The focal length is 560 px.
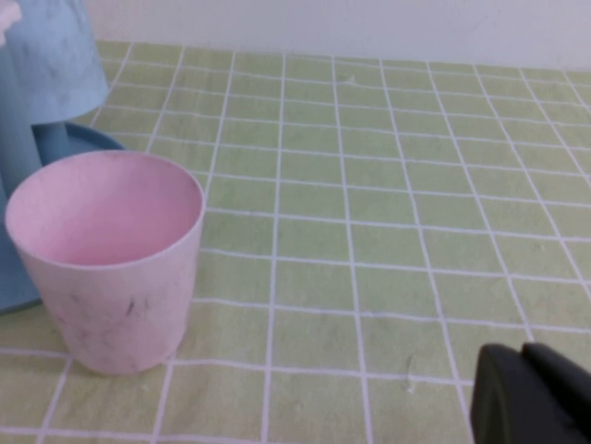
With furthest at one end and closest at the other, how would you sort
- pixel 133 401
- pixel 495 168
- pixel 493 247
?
pixel 495 168, pixel 493 247, pixel 133 401

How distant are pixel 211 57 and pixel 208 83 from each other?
0.052m

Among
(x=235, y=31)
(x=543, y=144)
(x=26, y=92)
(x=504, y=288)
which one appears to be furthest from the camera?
(x=235, y=31)

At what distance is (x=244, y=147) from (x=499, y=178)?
7.81 inches

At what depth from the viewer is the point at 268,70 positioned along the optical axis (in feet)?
1.750

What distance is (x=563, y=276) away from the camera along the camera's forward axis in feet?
1.187

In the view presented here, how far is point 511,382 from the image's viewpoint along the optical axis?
0.320ft

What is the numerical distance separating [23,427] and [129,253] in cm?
9.2

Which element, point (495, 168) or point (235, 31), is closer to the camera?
point (495, 168)

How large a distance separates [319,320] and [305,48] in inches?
13.69

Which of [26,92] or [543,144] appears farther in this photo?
[543,144]

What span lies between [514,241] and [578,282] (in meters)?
0.046

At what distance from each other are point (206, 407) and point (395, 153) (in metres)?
0.265

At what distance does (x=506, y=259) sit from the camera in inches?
14.46

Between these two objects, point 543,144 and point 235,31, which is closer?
point 543,144

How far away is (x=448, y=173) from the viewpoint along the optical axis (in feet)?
1.421

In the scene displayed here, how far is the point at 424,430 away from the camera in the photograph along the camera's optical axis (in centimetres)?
26.9

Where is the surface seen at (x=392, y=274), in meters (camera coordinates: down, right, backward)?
(0.025, 0.061, -0.344)

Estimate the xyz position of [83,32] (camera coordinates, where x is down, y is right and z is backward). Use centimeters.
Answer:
(-11.1, -11.6, -31.3)

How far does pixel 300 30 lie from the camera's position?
554 millimetres

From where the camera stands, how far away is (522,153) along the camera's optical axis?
0.467 metres

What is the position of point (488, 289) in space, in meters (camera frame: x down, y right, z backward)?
(0.034, 0.119, -0.345)

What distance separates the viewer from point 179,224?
269mm
